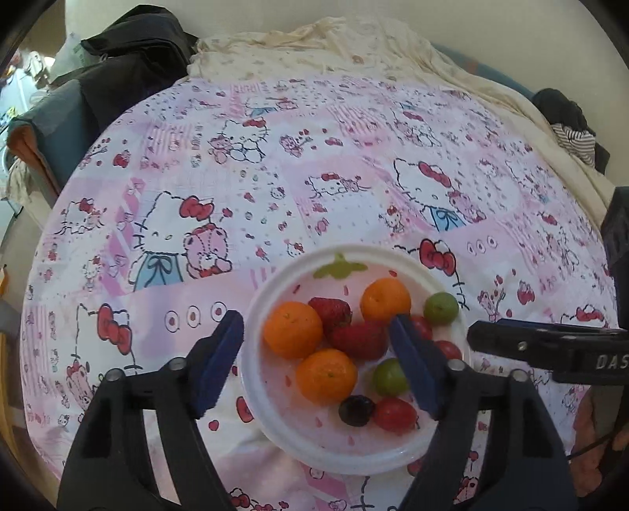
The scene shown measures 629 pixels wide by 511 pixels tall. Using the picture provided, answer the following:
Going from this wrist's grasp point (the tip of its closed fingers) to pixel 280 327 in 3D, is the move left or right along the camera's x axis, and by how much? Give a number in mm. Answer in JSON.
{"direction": "left", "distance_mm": 25}

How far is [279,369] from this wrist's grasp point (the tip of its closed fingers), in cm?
7.3

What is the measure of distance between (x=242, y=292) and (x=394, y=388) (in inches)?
5.69

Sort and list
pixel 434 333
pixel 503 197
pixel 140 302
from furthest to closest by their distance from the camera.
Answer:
pixel 503 197, pixel 434 333, pixel 140 302

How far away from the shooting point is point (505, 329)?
0.099m

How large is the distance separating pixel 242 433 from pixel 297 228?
19.1 cm

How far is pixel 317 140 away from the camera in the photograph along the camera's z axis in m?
0.346

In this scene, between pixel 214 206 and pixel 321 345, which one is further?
pixel 214 206

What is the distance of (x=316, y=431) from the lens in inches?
5.74

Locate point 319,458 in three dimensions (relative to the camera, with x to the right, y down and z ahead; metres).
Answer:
(0.002, 0.140, 0.120)

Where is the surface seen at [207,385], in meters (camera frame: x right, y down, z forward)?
(-0.037, 0.046, 0.068)

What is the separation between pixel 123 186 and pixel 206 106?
29.1cm

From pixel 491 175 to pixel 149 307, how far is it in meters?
0.531

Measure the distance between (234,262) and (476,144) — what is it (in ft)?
1.756

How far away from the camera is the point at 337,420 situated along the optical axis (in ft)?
0.507

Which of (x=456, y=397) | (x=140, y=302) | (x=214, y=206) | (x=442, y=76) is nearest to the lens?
(x=456, y=397)

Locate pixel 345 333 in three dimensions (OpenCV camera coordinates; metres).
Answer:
(0.022, 0.061, 0.176)

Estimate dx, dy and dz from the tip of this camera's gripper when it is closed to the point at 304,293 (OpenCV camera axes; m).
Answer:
(-0.010, 0.000, 0.078)

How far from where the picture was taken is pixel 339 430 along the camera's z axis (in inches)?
5.86

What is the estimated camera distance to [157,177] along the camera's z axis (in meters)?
0.256

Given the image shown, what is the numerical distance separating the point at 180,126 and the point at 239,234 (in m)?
0.283

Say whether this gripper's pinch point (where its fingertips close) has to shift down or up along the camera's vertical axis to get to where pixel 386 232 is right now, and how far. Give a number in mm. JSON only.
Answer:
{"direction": "up", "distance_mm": 55}

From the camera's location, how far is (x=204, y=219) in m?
0.230

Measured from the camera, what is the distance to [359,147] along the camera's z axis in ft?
1.126

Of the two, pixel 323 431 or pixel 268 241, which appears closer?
pixel 323 431

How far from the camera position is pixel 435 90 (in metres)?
0.655
